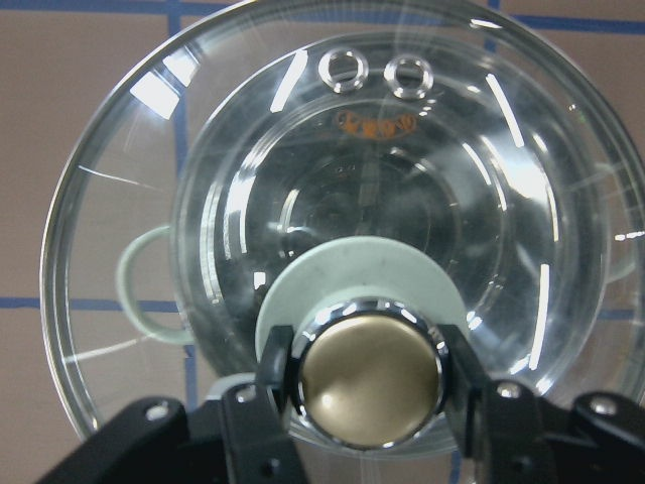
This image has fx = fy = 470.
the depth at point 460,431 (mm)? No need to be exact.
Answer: Around 126 millimetres.
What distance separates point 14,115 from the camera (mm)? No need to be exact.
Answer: That's 343 millimetres.
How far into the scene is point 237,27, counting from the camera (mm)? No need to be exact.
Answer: Somewhere near 191 millimetres.
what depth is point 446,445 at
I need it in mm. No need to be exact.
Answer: Point 446,445 sits about 217 millimetres away.
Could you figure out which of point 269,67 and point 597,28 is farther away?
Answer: Point 597,28, I'd say.
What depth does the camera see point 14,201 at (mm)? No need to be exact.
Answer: About 354 millimetres from the camera.
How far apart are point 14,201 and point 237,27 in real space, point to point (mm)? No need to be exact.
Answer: The distance is about 264 millimetres.
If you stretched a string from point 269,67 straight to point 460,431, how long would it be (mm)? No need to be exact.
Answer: 153 millimetres
